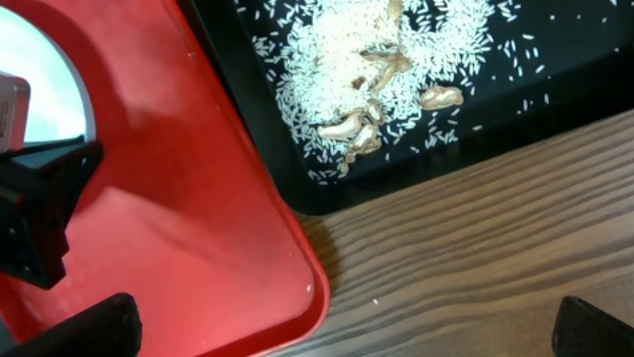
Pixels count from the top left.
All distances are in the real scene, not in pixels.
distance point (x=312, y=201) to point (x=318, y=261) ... 4.7 centimetres
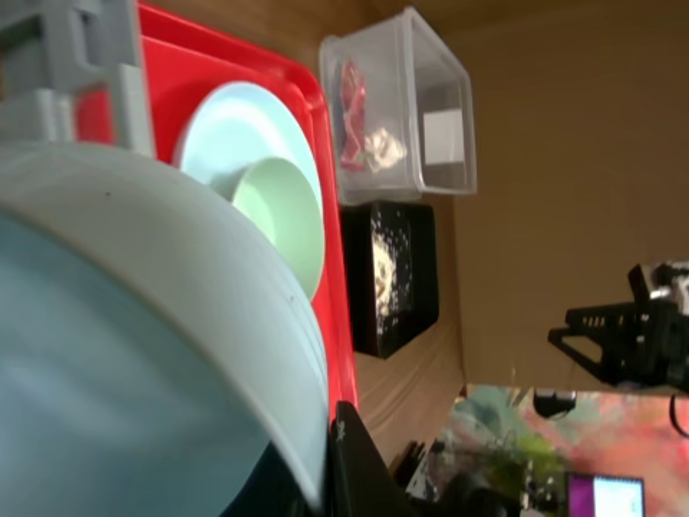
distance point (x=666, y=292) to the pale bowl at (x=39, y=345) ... 53.3 centimetres
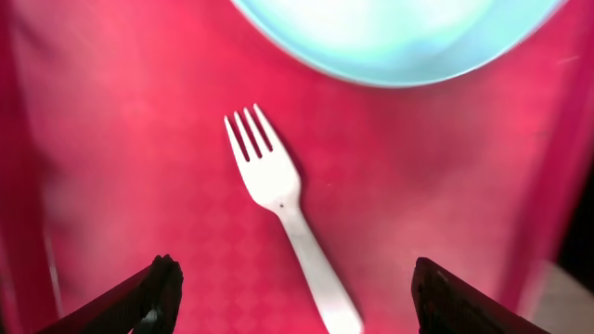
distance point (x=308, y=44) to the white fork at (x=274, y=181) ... 6.9 centimetres
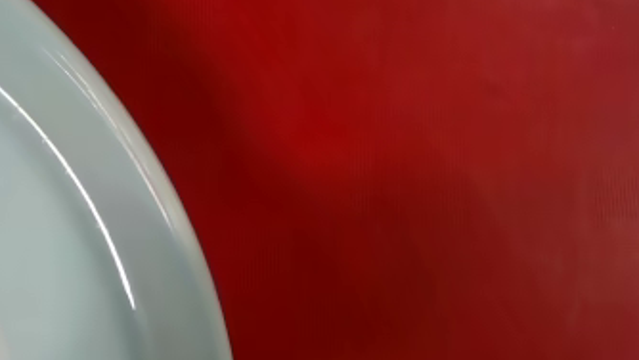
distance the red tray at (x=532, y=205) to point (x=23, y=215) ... 8.5 centimetres
